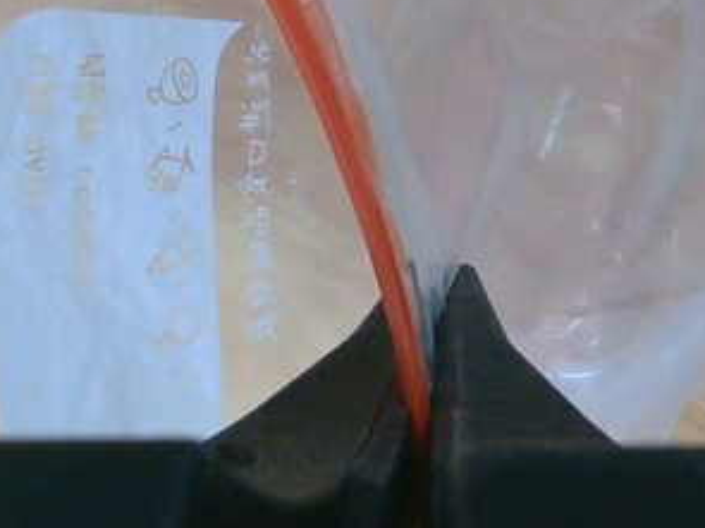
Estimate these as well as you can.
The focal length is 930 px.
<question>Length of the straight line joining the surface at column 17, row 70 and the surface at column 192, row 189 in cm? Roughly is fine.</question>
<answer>Around 6 centimeters.</answer>
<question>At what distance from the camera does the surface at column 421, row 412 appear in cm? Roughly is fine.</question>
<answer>Around 9 centimeters.</answer>
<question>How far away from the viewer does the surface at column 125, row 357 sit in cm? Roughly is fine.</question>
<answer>Around 30 centimeters.</answer>
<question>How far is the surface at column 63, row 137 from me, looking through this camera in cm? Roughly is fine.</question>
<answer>Around 28 centimeters.</answer>
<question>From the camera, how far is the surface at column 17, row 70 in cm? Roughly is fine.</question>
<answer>Around 27 centimeters.</answer>
